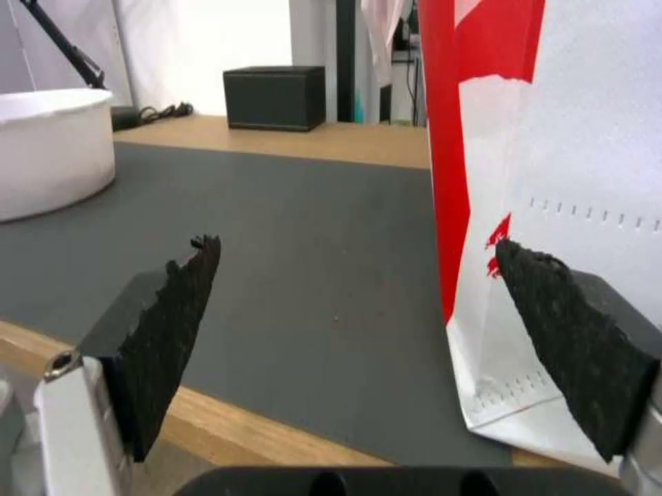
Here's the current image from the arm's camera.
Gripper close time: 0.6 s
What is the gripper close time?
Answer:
The gripper close time is 0.6 s.
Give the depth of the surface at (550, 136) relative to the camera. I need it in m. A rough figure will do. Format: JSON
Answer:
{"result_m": 0.14}
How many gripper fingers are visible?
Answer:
Two gripper fingers are visible.
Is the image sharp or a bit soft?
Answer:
The image is a bit soft.
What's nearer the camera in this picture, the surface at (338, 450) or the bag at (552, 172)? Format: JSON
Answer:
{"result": "bag at (552, 172)"}
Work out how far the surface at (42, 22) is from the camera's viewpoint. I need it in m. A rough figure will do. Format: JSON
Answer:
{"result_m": 0.80}
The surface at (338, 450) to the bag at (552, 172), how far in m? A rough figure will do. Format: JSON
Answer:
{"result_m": 0.15}
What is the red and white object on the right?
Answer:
It looks like a red and white paper or plastic bag.
